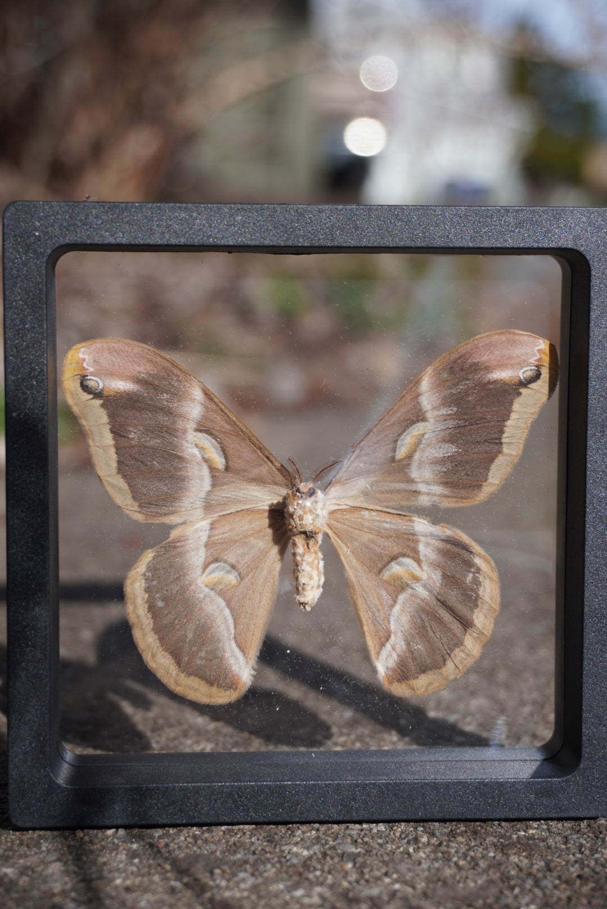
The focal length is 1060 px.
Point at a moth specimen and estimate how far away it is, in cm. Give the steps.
Pixel: (275, 509)
Edge pixels: (132, 516), (500, 484)
Size in the image = √((500 − 132)² + (516 − 484)²) = 369 px
Physical size ≈ 8.9 cm
Distance from the camera = focal length × physical size / size in the image = 1060 × 8.9 / 369 = 25.6 cm
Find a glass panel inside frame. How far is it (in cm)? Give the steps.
Pixel: (311, 419)
Edge pixels: (303, 255), (315, 746)
Size in the image = √((315 − 303)² + (746 − 255)²) = 491 px
Physical size ≈ 12.9 cm
Distance from the camera = focal length × physical size / size in the image = 1060 × 12.9 / 491 = 27.8 cm
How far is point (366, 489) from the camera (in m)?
0.260
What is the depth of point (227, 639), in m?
0.259
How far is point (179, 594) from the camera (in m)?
0.257
